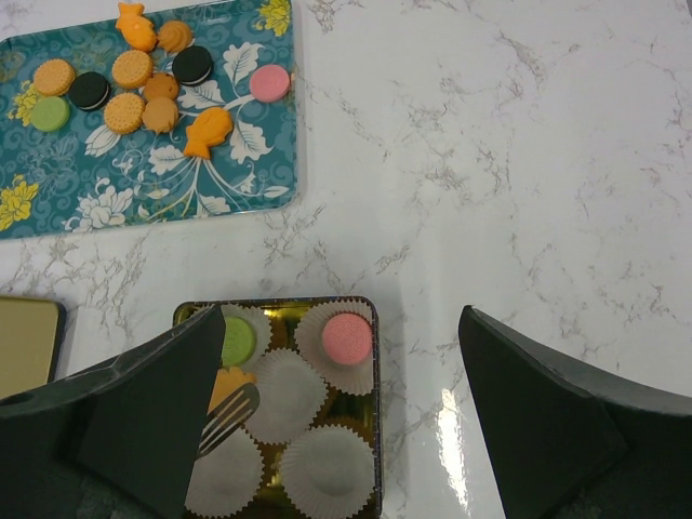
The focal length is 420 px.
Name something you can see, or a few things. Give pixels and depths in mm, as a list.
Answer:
- tin [281,304]: 367 mm

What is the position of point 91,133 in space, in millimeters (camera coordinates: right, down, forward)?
(-286, -144, 474)

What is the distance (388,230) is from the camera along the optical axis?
1.321 feet

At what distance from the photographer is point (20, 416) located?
0.059m

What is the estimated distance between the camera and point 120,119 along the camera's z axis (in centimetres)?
45.9

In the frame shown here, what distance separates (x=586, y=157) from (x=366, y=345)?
271 millimetres

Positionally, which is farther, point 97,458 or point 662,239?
point 662,239

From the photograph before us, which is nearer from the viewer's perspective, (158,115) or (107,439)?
(107,439)

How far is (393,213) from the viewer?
40.7 cm

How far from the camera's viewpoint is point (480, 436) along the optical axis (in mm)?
349

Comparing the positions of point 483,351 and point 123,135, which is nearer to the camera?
point 483,351

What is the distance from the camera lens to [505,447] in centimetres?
10.8

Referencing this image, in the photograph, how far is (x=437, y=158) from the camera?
414 mm

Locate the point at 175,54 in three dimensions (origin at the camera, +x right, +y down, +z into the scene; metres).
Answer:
(-0.194, -0.238, 0.483)

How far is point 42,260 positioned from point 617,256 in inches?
22.39

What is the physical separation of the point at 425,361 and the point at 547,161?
8.71 inches

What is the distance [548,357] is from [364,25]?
0.465m

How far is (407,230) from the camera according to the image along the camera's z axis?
0.400m
